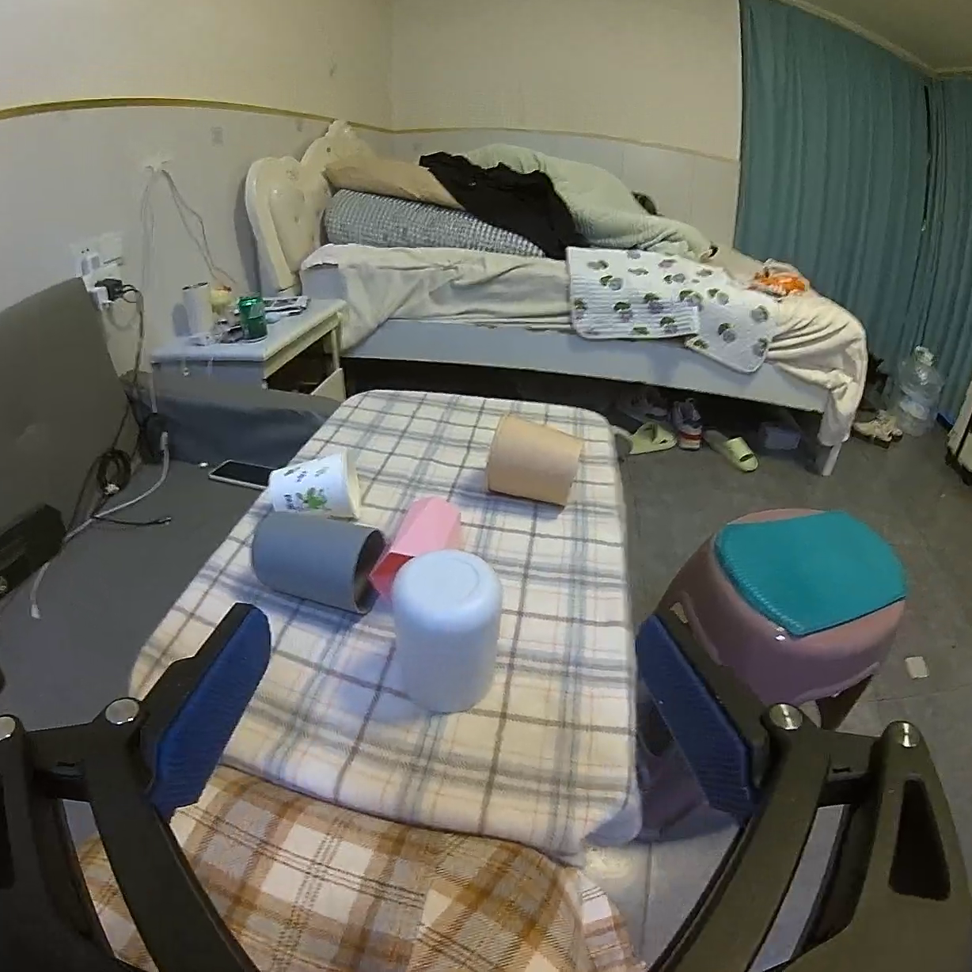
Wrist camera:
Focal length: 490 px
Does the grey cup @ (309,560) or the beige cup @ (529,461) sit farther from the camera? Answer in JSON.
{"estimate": "beige cup"}
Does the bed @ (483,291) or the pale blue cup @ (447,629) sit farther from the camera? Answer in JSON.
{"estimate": "bed"}
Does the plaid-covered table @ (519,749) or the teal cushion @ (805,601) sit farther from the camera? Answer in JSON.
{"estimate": "teal cushion"}
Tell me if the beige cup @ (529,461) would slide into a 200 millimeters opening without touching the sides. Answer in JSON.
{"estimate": true}
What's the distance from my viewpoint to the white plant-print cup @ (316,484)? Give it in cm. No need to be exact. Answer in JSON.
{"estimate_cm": 46}
